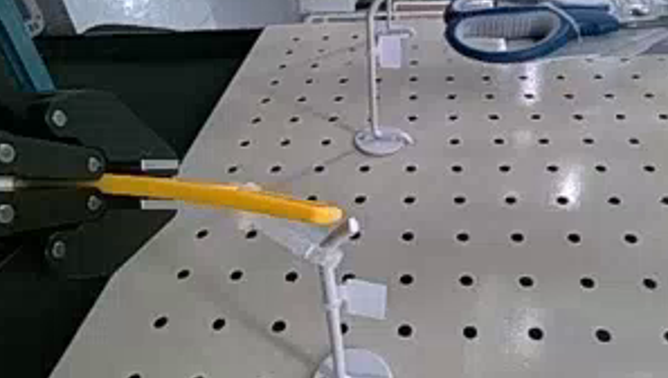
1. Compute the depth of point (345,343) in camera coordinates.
It's 216 mm away.
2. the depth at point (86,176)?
Somewhere near 115 mm.
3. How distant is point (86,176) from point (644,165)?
roughly 295 mm
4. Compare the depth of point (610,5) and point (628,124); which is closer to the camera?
Point (610,5) is in front.
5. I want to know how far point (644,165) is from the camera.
I'd say 280 mm.
